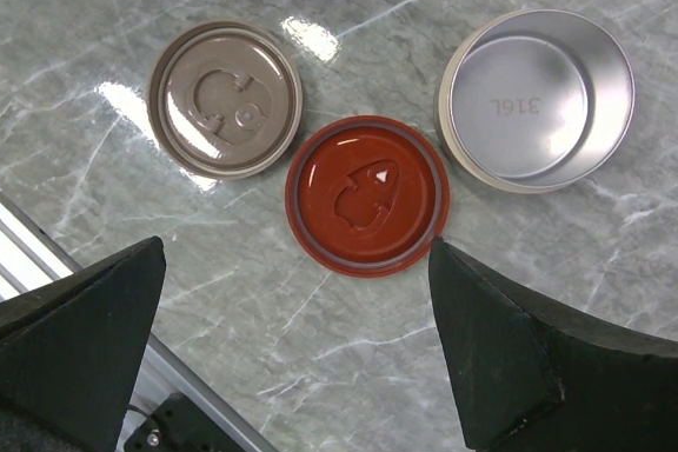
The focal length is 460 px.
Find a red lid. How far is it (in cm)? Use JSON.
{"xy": [367, 190], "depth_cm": 34.4}
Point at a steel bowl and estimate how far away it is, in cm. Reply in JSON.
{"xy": [538, 92], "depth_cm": 32.4}
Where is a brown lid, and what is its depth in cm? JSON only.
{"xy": [226, 100], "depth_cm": 35.0}
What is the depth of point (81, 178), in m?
0.372
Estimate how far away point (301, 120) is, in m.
0.351
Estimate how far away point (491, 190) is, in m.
0.342
